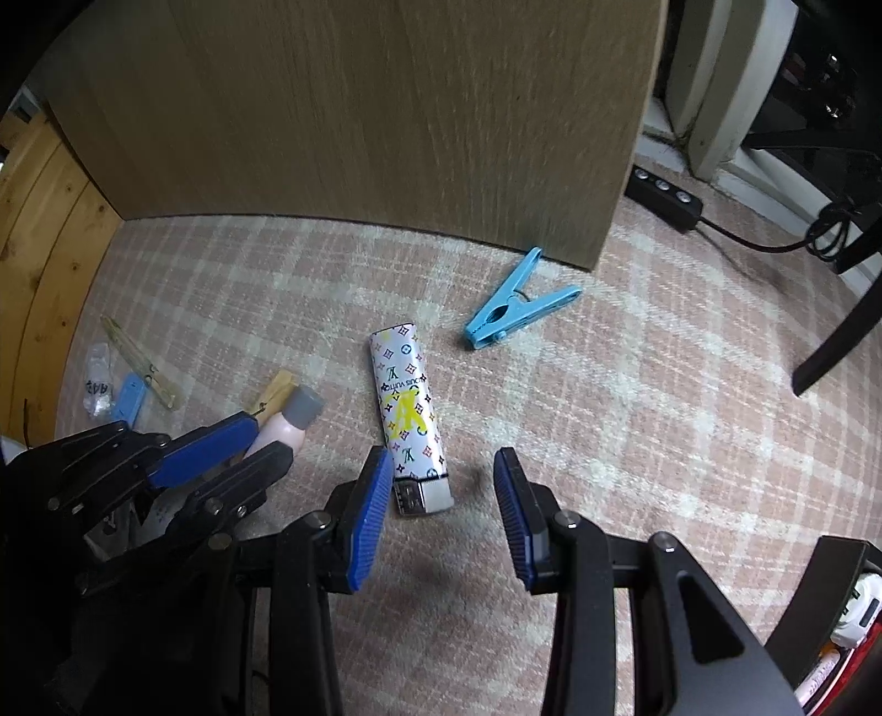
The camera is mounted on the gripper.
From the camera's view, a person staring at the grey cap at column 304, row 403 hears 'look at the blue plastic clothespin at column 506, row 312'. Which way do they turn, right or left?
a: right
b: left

a

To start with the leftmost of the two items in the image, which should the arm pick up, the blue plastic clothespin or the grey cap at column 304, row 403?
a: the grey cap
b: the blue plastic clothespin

a

